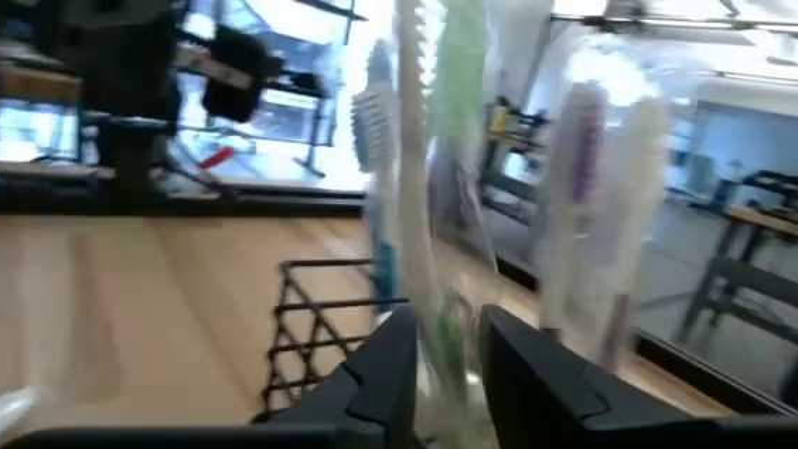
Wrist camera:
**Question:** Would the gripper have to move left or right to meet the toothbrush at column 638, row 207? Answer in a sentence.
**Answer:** To line up with the toothbrush at column 638, row 207, the gripper must shift right.

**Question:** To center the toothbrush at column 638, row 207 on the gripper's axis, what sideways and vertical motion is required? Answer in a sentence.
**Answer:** The sideways and vertical offset from the gripper's axis to the toothbrush at column 638, row 207 is 0.050 metres right and 0.024 metres up.

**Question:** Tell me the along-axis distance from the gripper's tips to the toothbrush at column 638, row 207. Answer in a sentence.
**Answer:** Projected onto the approach axis, the distance from the fingertips to the toothbrush at column 638, row 207 comes to 0.023 metres.

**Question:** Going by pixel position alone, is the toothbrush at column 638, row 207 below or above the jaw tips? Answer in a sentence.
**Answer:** In the shot, the toothbrush at column 638, row 207 is above the jaw tips.

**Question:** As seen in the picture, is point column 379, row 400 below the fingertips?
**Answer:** Yes.

